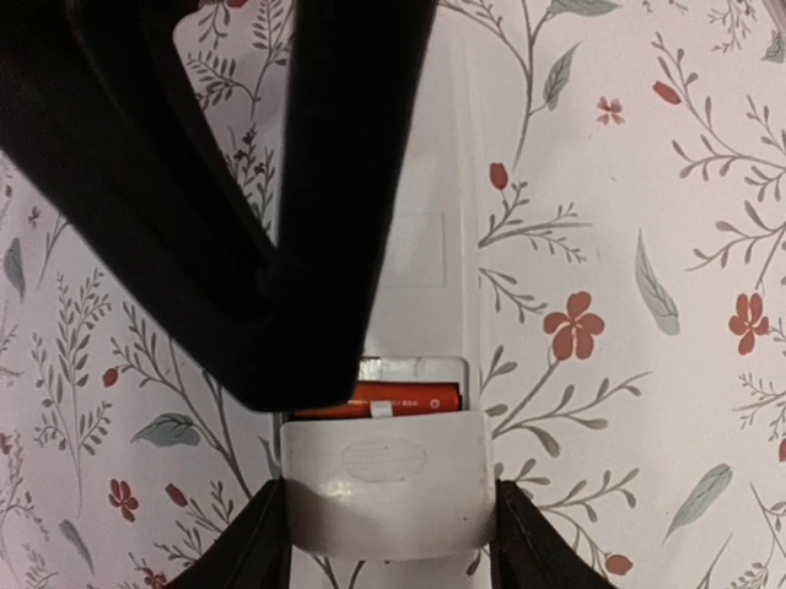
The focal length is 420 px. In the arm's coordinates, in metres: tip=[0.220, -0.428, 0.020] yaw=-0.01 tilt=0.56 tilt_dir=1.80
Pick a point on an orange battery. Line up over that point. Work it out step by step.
Orange battery: pixel (410, 398)
Going straight down, the gripper lands at: (390, 504)
Offset right in the picture ≈ 0.005 m
Offset up in the picture ≈ 0.028 m
Picture right, in the arm's axes = (cos(yaw), sin(yaw)) = (cos(-0.01), sin(-0.01)) = (1.000, -0.010)
Picture up, in the arm's axes = (-sin(yaw), cos(yaw)) = (0.010, 1.000)
Move = offset right × picture right + offset up × picture up = 0.005 × (1.000, -0.010) + 0.028 × (0.010, 1.000) = (0.005, 0.028) m
Goal = tip + move = (0.220, -0.428) + (0.005, 0.028) = (0.225, -0.400) m
Distance to move = √(0.005² + 0.028²) = 0.028 m
Lined up before moving (within 0.02 m)? 0.028 ≥ 0.02, so no
